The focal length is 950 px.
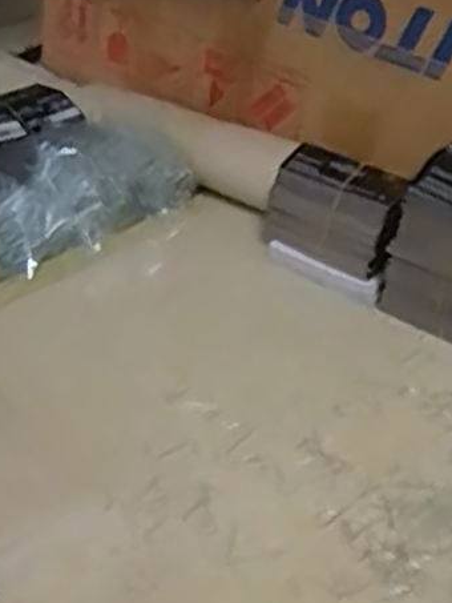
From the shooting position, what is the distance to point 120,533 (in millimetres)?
541

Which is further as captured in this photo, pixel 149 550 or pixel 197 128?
pixel 197 128

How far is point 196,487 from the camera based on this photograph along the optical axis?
575 mm

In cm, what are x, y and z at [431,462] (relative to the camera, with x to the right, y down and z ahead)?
(13.2, 10.4, 63.3)

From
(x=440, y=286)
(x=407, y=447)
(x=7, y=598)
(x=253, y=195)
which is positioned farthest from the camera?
(x=253, y=195)

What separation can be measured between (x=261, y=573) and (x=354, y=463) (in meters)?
0.115

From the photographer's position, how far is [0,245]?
74.1cm

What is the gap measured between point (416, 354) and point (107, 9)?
1.735 ft

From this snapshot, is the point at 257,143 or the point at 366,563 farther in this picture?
the point at 257,143

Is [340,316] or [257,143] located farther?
[257,143]

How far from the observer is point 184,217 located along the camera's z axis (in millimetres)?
848

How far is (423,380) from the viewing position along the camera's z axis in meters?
0.702

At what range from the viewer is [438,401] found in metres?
0.683

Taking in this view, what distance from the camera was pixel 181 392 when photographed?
647 mm

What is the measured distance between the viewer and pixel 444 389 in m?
0.696

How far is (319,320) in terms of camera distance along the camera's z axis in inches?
29.64

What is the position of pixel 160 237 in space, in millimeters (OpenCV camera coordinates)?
(-58, -55, 824)

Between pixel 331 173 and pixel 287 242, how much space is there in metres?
0.068

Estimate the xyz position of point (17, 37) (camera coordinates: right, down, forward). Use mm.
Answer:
(-259, -328, 1164)

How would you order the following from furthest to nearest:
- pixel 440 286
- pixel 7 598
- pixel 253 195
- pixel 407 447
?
1. pixel 253 195
2. pixel 440 286
3. pixel 407 447
4. pixel 7 598

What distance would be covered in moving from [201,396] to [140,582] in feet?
0.530

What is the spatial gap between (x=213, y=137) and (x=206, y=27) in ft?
0.403

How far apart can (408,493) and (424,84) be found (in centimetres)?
37.1
